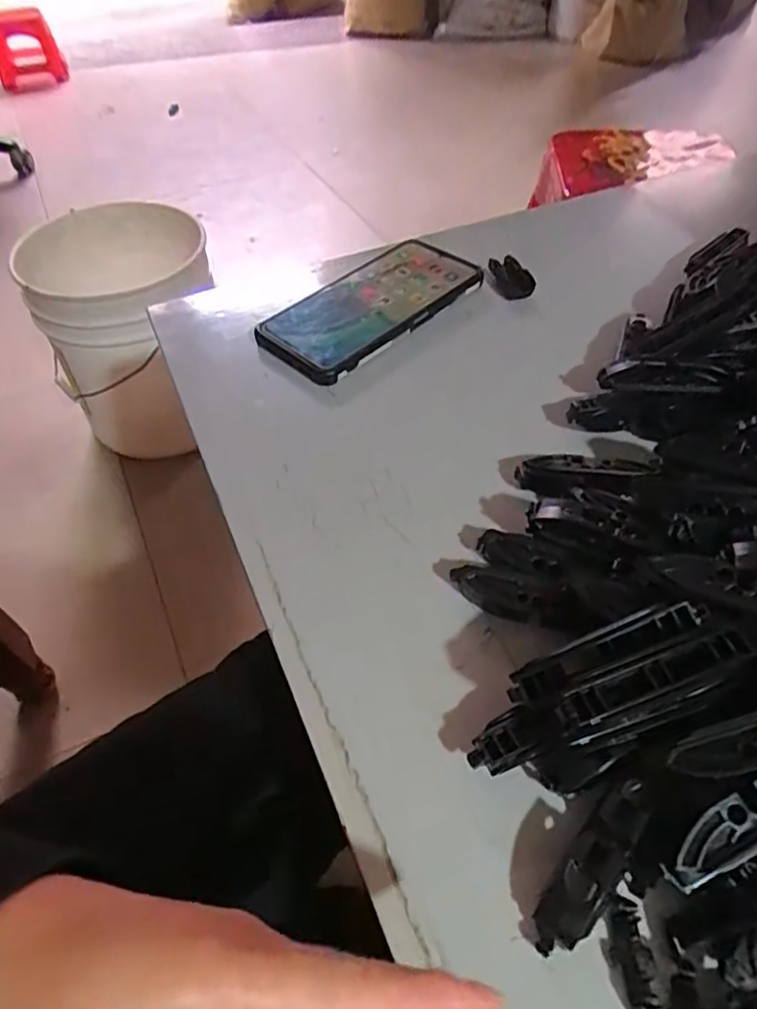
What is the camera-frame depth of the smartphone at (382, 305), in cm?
45.3
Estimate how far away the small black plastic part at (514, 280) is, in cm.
47.8
